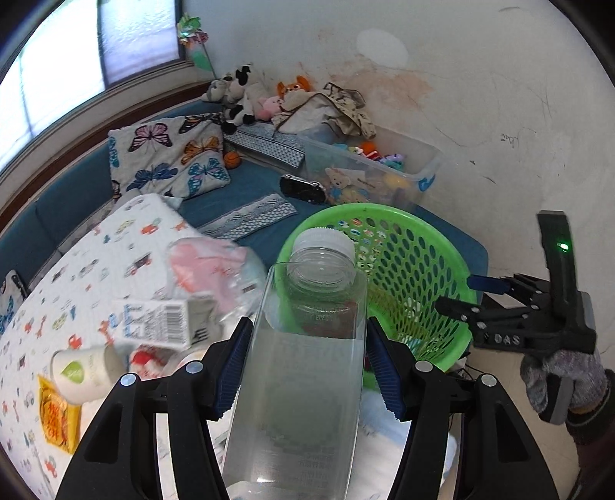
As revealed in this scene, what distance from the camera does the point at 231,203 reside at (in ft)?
2.89

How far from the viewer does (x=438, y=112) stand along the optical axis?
591 mm

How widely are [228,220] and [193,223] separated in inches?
5.86

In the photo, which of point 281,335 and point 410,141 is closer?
point 281,335

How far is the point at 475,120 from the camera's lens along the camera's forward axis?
20.14 inches

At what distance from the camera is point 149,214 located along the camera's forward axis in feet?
1.22

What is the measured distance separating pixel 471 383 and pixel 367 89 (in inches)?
38.01

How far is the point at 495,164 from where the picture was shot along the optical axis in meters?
0.55

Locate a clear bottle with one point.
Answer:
[304,385]

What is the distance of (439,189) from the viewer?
0.76 meters

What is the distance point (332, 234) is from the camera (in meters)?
0.14

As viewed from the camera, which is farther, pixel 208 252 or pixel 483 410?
pixel 208 252

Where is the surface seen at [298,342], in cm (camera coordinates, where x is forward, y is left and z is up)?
(10.3, 0.4, -3.6)

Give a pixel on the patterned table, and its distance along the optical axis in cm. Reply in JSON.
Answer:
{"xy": [115, 246], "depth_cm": 32.3}

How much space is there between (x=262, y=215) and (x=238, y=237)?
127 millimetres

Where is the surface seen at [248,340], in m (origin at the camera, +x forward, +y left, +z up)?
(0.106, 0.028, -0.038)

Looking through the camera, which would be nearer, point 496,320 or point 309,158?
point 496,320

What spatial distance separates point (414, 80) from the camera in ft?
1.86
